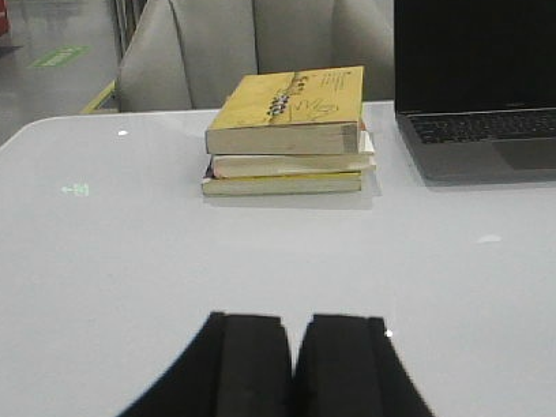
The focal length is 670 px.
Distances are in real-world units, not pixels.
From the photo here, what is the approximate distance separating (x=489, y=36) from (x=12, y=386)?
64.1cm

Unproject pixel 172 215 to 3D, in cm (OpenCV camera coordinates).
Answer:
(-9.6, 0.7, 61.4)

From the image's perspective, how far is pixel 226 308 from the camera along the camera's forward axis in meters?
0.467

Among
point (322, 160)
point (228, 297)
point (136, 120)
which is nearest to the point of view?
point (228, 297)

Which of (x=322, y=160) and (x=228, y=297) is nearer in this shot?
(x=228, y=297)

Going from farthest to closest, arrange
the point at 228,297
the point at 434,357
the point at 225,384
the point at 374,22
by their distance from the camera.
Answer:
the point at 374,22, the point at 228,297, the point at 434,357, the point at 225,384

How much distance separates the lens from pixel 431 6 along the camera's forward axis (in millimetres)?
780

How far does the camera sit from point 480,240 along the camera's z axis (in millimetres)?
533

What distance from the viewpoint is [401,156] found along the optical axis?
71.4 centimetres

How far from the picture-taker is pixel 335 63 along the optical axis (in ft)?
3.822

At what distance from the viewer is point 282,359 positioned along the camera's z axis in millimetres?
104

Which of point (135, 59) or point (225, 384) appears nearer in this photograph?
point (225, 384)

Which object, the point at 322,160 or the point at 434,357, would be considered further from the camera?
the point at 322,160

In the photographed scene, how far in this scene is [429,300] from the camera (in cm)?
46.1

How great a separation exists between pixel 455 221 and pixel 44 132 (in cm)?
54.0

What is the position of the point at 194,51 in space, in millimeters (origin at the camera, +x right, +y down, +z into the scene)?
(-141, -264, 1130)

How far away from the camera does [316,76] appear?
0.767m

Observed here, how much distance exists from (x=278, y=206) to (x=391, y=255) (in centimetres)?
13.5

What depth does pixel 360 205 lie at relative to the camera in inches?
23.96

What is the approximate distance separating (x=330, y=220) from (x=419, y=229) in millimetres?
77

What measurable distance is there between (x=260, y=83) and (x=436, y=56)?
0.703ft

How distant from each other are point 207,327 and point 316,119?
1.722ft

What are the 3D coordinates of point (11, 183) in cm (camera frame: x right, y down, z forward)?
(-27.7, -2.6, 70.9)
